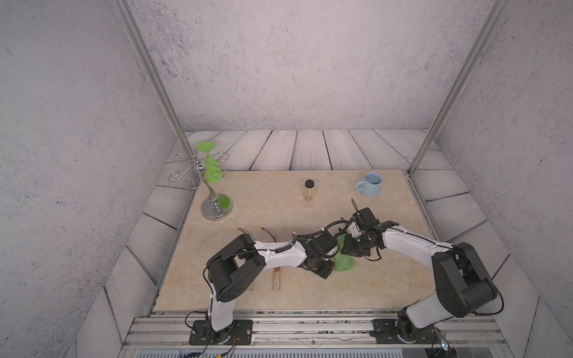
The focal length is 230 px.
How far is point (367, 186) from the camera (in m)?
1.09
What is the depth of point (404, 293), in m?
0.83
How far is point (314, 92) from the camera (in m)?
0.95
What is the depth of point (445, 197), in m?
1.01
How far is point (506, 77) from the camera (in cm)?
71.4
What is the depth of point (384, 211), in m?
1.07
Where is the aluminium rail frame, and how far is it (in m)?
(332, 333), 0.758 m
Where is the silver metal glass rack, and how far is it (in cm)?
(217, 207), 107.6 cm
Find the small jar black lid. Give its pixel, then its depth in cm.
(309, 187), 105.4 cm
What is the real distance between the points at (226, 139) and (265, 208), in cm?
39.3
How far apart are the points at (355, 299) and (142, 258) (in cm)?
78.6
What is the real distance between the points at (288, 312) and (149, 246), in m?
0.57
